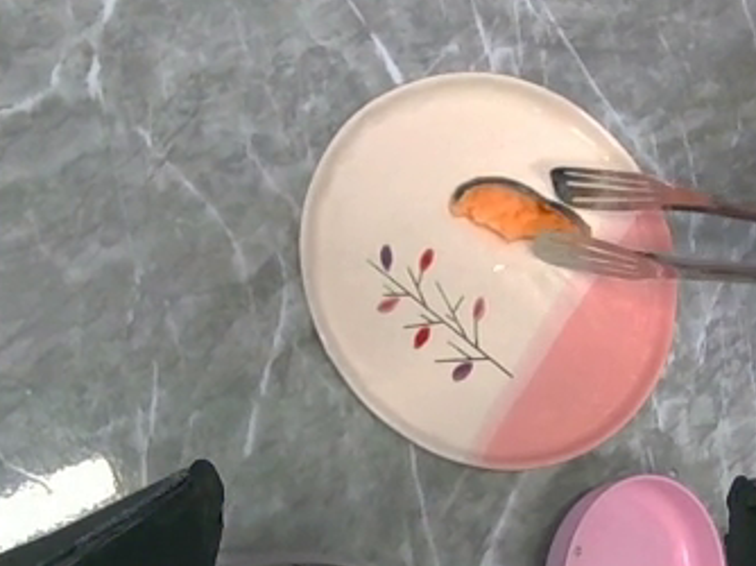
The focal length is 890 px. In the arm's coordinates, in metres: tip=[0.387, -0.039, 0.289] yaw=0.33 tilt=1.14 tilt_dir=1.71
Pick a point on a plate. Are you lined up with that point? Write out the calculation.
Plate: pixel (505, 361)
Spot straight below the gripper: (253, 548)
Gap right in the picture ≈ 0.117 m
Gap up in the picture ≈ 0.098 m
Picture right, in the arm's axes = (cos(yaw), sin(yaw)) = (cos(0.33), sin(0.33)) = (0.946, 0.324)
Picture up, in the arm's axes = (-sin(yaw), cos(yaw)) = (-0.324, 0.946)
Move = gap right × picture right + gap up × picture up = 0.117 × (0.946, 0.324) + 0.098 × (-0.324, 0.946) = (0.079, 0.131) m
Target = tip + move = (0.387, -0.039) + (0.079, 0.131) = (0.466, 0.092) m
Distance to move = √(0.079² + 0.131²) = 0.153 m
Lined up (within 0.02 m)? 0.153 ≥ 0.02, so no
